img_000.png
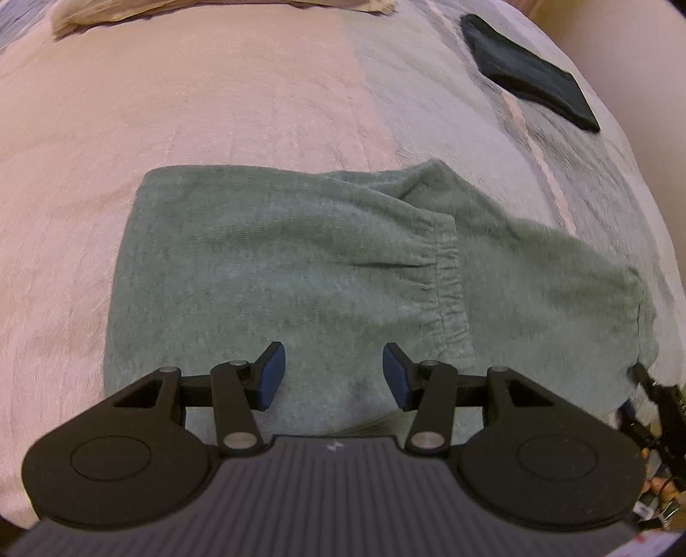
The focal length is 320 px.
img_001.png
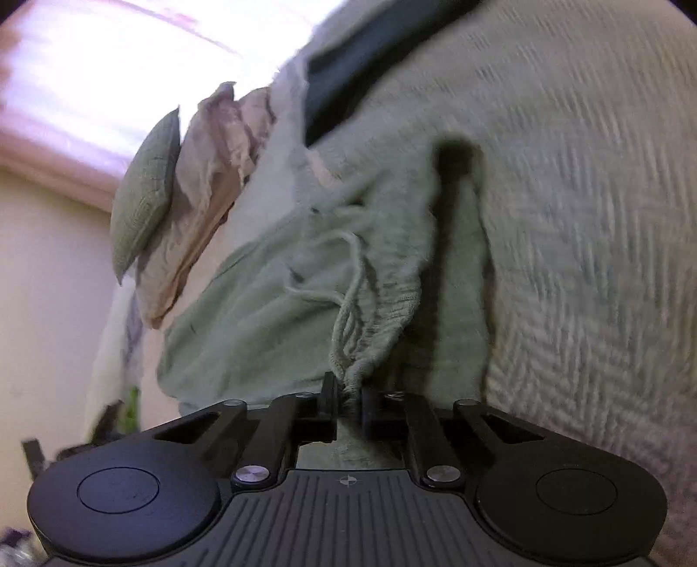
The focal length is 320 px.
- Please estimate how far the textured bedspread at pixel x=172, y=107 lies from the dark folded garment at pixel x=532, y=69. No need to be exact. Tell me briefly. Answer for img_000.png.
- 70 centimetres or so.
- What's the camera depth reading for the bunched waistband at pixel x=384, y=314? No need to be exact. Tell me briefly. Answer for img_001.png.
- Roughly 13 centimetres.
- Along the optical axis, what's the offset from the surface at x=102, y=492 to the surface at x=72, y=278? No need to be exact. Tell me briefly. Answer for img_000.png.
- 18 centimetres.
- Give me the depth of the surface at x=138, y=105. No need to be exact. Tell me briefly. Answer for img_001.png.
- Somewhere near 127 centimetres.
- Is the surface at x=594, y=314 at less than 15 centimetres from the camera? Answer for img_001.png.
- yes
